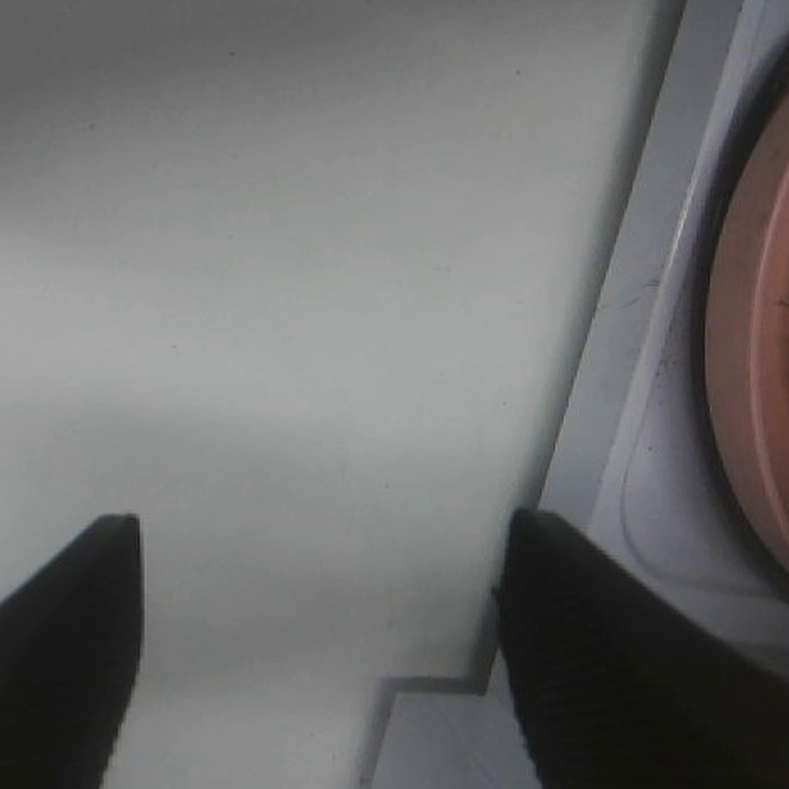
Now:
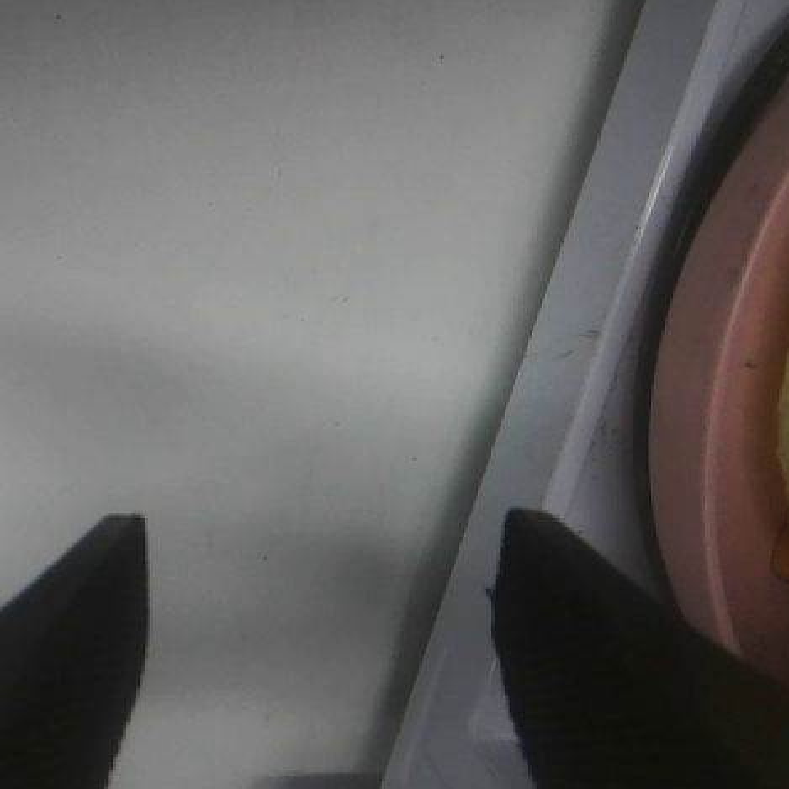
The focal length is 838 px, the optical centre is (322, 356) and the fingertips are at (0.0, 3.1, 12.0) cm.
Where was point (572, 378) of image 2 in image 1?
[639, 320]
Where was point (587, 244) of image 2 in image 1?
[646, 211]
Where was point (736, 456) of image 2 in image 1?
[775, 377]
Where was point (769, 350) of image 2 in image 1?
out of view
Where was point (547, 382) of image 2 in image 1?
[618, 326]
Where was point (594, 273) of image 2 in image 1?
[652, 235]
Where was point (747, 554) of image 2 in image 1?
out of view
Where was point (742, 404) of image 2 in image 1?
[778, 335]
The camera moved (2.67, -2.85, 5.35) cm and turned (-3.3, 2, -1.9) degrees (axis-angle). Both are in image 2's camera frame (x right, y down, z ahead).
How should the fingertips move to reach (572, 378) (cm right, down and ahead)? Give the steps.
Match in image 1: (639, 320)
Lens distortion: small
Without the rotation = (639, 320) rotated by (3.3, -2, 1.9) degrees = (609, 282)
Shift in y = 282 - 378 = -96 px
Pixels from centre = 282 - 356 = -74 px
Depth = (focal length * move down - pixels from centre * move ahead) / shift = (838 * (-2.85) - (-74) * 5.35) / (-96) = (-2388.3 - (-395.9)) / (-96) = -1992.4 / (-96) = 20.8 cm
Right of the camera = (x - centre x) * depth / focal length = (572 - 322) * 20.8 / 838 = 6.2 cm
Down from the camera = (y - centre y) * depth / focal length = (378 - 356) * 20.8 / 838 = 0.5 cm
Offset = (right, down, depth) - fingertips = (6.2, 0.5, 20.8) - (0.0, 3.1, 12.0) = (6.2, -2.6, 8.8) cm
Is that point where the fingertips would close? no
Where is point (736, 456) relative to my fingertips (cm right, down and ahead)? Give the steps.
Match in image 1: (775, 377)
Lens distortion: small
Without the rotation = (775, 377) rotated by (3.3, -2, 1.9) degrees = (738, 343)
Shift in y = 343 - 456 = -113 px
Pixels from centre = 343 - 356 = -13 px
Depth = (focal length * move down - pixels from centre * move ahead) / shift = (838 * (-2.85) - (-13) * 5.35) / (-113) = (-2388.3 - (-69.55)) / (-113) = -2318.75 / (-113) = 20.5 cm
Right of the camera = (x - centre x) * depth / focal length = (736 - 322) * 20.5 / 838 = 10.1 cm
Down from the camera = (y - centre y) * depth / focal length = (456 - 356) * 20.5 / 838 = 2.4 cm
Offset = (right, down, depth) - fingertips = (10.1, 2.4, 20.5) - (0.0, 3.1, 12.0) = (10.1, -0.7, 8.5) cm
Is that point where the fingertips would close? no
